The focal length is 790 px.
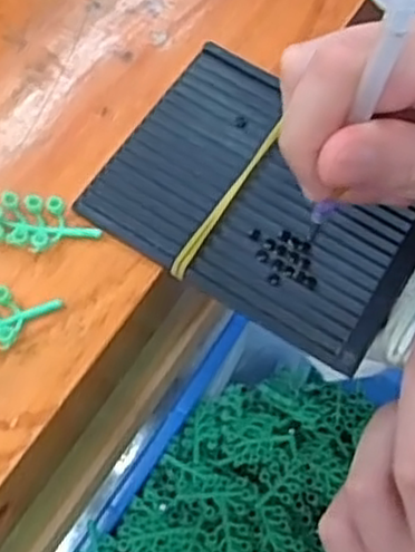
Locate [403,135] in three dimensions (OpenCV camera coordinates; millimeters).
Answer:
(52, -37, 204)

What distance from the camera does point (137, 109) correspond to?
288 millimetres

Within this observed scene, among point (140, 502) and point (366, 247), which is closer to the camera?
point (366, 247)

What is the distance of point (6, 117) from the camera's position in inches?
11.41

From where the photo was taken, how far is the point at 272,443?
0.431 metres

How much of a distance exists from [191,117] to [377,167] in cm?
9.9

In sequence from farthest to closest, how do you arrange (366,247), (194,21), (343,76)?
1. (194,21)
2. (366,247)
3. (343,76)

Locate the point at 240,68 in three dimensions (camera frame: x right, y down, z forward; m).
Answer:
(0.012, -0.078, 0.290)

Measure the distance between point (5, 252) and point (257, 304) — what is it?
8.5 centimetres

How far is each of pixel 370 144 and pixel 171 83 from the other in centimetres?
11.4

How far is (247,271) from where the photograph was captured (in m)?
0.261

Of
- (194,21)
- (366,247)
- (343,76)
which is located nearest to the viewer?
(343,76)

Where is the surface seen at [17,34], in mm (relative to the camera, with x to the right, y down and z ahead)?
(-74, -95, 306)

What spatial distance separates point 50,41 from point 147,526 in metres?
0.236

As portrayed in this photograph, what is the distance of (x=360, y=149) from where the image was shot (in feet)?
0.654

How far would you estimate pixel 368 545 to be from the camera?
243 mm

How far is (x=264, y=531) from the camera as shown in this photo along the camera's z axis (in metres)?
0.402

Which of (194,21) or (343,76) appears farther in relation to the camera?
(194,21)

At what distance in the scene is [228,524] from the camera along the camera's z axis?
39.7 centimetres

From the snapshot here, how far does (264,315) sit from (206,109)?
8.0 cm

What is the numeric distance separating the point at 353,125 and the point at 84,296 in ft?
0.359

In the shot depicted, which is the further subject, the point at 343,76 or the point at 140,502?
the point at 140,502

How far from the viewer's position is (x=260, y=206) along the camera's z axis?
0.270 meters
